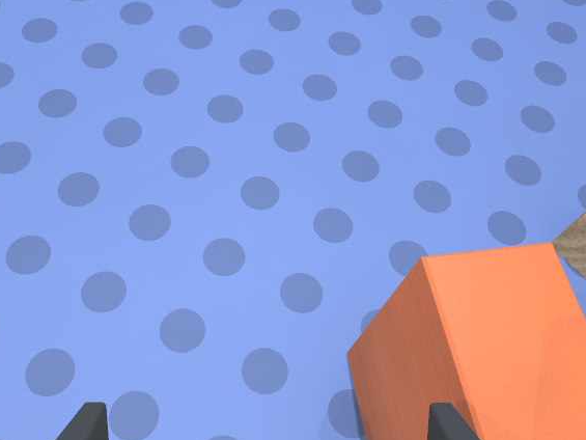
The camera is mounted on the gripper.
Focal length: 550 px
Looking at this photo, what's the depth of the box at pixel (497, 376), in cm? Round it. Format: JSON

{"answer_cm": 12}

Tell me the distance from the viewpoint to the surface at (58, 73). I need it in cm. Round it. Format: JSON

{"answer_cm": 24}

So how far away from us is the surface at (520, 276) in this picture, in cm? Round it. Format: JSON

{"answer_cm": 13}

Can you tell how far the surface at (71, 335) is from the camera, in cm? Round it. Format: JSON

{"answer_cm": 19}

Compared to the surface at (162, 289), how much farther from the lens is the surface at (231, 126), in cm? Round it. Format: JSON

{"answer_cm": 4}

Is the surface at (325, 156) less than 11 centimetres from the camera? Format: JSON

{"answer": false}

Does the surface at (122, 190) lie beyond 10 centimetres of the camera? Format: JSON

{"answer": true}

